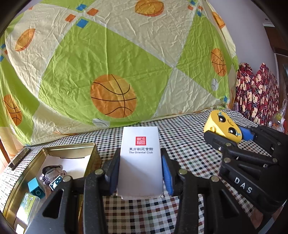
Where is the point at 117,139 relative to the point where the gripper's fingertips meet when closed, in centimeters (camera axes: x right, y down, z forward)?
(-7.4, 1.7, 21.8)

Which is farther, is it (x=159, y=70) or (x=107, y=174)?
(x=159, y=70)

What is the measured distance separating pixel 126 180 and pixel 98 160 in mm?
172

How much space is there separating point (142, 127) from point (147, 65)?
302 mm

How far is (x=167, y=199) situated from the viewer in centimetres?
14.5

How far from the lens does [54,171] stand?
153 millimetres

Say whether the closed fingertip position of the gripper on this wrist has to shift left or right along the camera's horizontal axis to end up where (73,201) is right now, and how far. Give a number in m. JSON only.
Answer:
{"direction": "left", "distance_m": 0.046}

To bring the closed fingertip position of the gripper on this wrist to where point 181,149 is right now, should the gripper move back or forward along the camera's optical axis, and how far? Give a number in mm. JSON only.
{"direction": "forward", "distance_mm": 131}

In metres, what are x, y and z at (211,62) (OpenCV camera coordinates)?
(0.345, -0.297, 0.394)

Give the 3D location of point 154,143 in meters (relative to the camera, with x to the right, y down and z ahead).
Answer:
(0.014, 0.021, 0.109)

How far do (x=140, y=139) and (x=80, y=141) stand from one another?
12.80 inches

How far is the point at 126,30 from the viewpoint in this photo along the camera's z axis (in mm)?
280

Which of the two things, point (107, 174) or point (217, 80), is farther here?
point (217, 80)

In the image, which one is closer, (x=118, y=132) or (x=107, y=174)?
(x=107, y=174)

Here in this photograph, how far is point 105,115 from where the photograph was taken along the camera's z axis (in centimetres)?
36.9

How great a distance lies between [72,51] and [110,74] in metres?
0.166

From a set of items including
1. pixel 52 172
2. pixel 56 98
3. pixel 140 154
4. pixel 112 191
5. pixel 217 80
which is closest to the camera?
pixel 112 191

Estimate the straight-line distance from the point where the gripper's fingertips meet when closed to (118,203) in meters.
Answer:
0.107

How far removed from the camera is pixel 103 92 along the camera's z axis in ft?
1.112

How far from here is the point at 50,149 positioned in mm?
238

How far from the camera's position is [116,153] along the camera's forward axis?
0.105 m

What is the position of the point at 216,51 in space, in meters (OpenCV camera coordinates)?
(0.387, -0.368, 0.375)

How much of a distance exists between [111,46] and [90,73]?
0.113 meters

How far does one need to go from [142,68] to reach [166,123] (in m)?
0.220

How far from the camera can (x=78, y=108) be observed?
1.113 ft

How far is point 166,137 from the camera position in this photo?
1.077 feet

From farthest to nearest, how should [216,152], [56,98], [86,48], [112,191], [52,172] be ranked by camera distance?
[56,98]
[86,48]
[216,152]
[52,172]
[112,191]
